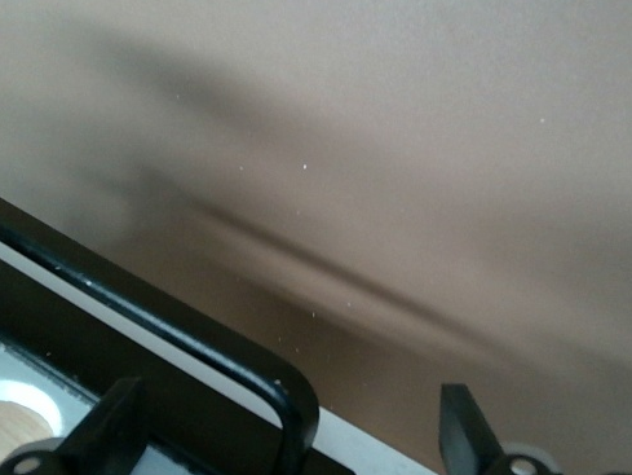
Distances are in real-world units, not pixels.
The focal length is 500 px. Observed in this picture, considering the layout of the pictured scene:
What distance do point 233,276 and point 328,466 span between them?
0.164m

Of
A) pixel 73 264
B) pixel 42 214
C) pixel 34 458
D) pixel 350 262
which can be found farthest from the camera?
pixel 42 214

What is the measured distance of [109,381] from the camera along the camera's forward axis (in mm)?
176

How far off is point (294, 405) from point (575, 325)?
16.6cm

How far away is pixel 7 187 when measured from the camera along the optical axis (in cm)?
37.8

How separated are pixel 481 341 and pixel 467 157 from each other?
98 mm

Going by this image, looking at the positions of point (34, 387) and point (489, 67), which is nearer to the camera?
point (34, 387)

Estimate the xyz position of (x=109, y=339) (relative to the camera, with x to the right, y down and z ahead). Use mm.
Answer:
(-77, 38, 189)

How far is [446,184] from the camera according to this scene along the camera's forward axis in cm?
25.2

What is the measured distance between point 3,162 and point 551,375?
1.290 feet

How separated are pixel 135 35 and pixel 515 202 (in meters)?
0.241

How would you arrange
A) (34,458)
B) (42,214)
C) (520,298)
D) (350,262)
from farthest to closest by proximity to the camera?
(42,214), (350,262), (520,298), (34,458)

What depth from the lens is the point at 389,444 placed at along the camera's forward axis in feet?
1.005

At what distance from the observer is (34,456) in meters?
0.113

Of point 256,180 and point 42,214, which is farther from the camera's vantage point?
point 42,214

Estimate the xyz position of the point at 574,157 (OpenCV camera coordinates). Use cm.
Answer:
(12.1, -3.7, 22.7)

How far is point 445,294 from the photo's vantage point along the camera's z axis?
26.8 centimetres

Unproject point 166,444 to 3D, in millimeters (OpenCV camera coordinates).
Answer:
(-47, 65, 163)

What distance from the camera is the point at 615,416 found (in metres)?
0.251

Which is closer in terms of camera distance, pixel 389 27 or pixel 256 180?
pixel 389 27

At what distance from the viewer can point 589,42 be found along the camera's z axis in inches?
8.35

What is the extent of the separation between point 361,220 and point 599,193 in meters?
0.118

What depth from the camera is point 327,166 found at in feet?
0.901
